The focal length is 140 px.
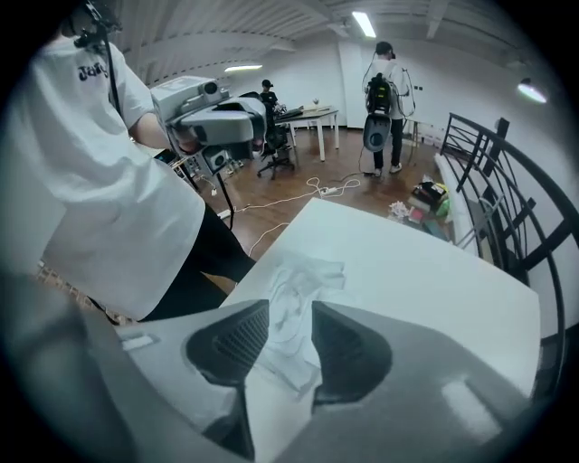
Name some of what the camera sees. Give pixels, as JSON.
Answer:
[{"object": "backpack", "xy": [384, 91]}, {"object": "crumpled pack", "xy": [303, 277]}]

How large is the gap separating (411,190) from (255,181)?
2.409 metres

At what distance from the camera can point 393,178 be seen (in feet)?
5.352

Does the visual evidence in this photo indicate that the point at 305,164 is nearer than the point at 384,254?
No

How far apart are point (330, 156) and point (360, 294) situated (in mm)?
2727

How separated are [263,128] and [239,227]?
1628mm

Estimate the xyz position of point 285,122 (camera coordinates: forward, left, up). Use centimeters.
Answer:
(207.1, 9.2, 196.9)

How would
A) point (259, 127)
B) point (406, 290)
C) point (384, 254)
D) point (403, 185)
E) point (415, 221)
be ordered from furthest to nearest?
point (403, 185)
point (415, 221)
point (384, 254)
point (406, 290)
point (259, 127)

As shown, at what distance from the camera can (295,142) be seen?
11.231 feet

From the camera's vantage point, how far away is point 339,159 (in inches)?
88.03

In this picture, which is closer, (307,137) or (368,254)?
(368,254)

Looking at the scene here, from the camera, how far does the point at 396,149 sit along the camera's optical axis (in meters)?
1.458

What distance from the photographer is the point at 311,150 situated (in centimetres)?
276.6

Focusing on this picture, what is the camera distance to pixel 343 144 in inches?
106.84

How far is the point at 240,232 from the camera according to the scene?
1.565 m

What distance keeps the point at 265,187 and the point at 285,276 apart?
2.014m

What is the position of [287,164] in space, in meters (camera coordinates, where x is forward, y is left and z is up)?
(2.275, 0.059, 1.203)

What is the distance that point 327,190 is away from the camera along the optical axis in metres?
1.642
